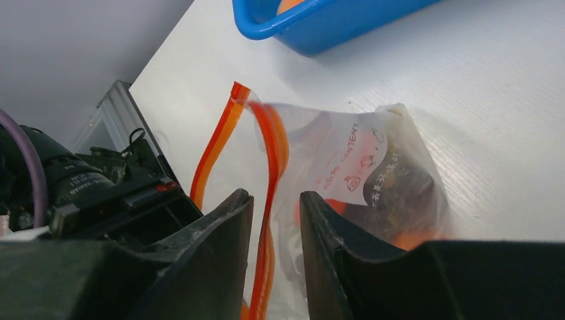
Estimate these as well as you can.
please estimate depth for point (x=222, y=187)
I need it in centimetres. 47.0 centimeters.
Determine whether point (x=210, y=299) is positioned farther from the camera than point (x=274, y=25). No.
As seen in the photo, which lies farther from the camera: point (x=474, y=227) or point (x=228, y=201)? Point (x=474, y=227).
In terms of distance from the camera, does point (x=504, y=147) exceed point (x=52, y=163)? Yes.
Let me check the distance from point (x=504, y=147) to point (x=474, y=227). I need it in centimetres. 9.0 centimeters.
